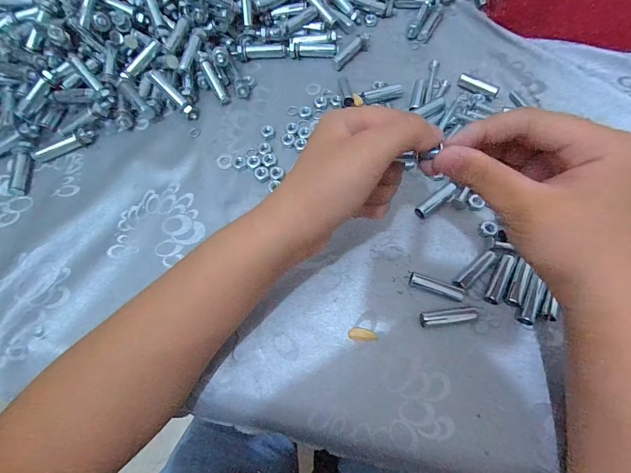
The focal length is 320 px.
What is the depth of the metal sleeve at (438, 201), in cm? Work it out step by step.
Edges: (417, 216), (456, 185)
True span ≈ 4.2 cm
Span in pixels = √((456 - 417)² + (216 - 185)²) = 50 px
Depth = focal length × true span / span in pixels = 320 × 4.2 / 50 = 26.9 cm
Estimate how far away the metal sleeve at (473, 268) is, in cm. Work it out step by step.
Edges: (458, 287), (494, 251)
True span ≈ 3.9 cm
Span in pixels = √((494 - 458)² + (287 - 251)²) = 51 px
Depth = focal length × true span / span in pixels = 320 × 3.9 / 51 = 24.5 cm
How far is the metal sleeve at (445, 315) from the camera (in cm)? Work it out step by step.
Edges: (419, 320), (479, 313)
True span ≈ 4.4 cm
Span in pixels = √((479 - 419)² + (320 - 313)²) = 60 px
Depth = focal length × true span / span in pixels = 320 × 4.4 / 60 = 23.5 cm
